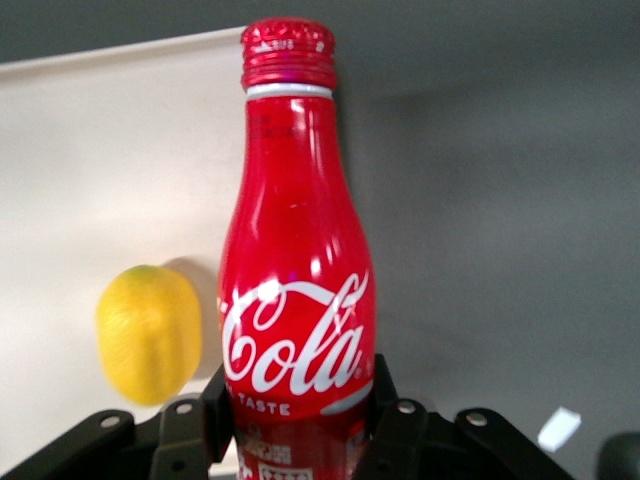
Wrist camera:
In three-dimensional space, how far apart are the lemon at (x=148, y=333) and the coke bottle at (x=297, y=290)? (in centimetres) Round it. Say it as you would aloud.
Thirteen centimetres
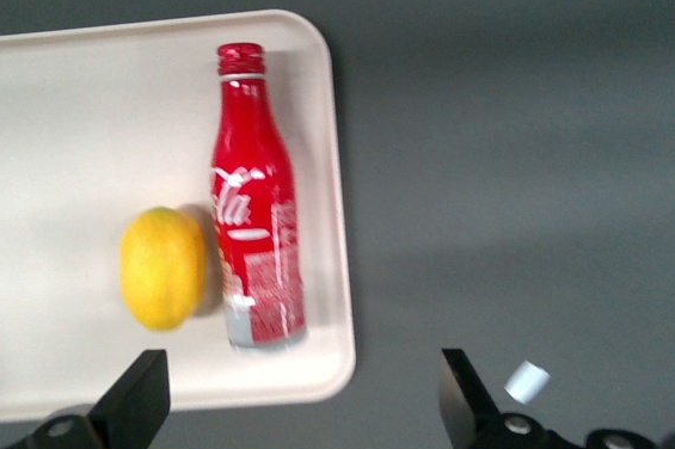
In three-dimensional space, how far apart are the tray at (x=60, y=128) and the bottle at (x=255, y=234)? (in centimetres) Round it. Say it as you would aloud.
Sixteen centimetres
